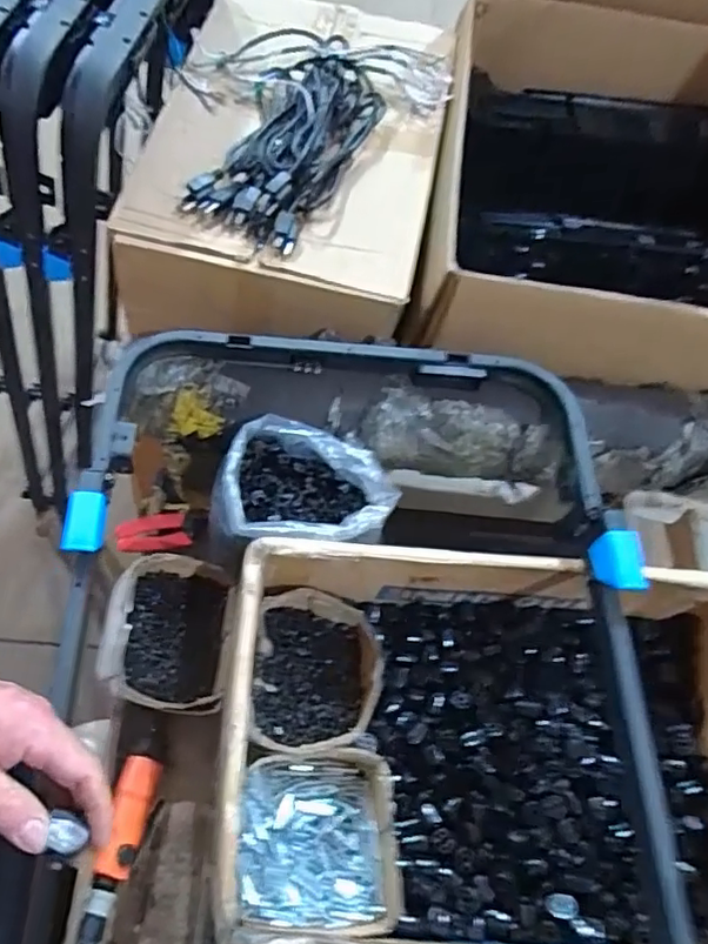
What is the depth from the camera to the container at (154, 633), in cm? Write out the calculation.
Opposite edges: (165, 552), (165, 712)
True size across the view ≈ 18.2 cm
Size in the image = 712 - 552 = 160 px
Focal length ≈ 680 px
Distance = focal length × true size / size in the image = 680 × 18.2 / 160 = 77.3 cm
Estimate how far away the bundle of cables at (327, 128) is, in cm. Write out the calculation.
Opposite edges: (175, 75), (450, 75)
True size across the view ≈ 34.6 cm
Size in the image = 450 - 175 = 275 px
Distance = focal length × true size / size in the image = 680 × 34.6 / 275 = 85.6 cm
